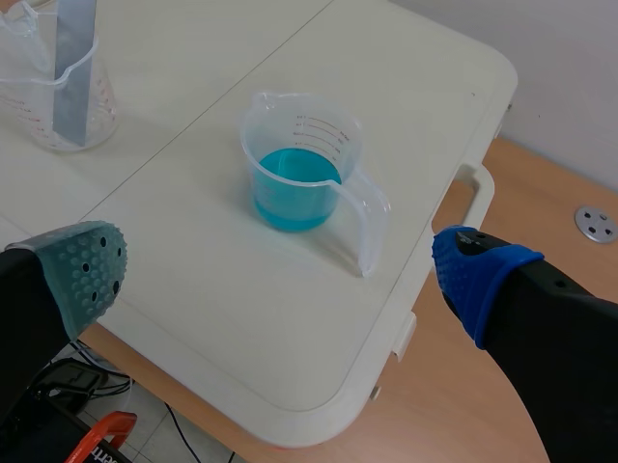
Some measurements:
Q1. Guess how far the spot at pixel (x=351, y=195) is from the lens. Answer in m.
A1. 0.272 m

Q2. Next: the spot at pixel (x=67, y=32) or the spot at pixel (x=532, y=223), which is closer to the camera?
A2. the spot at pixel (x=67, y=32)

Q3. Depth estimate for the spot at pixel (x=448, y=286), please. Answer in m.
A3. 0.106 m

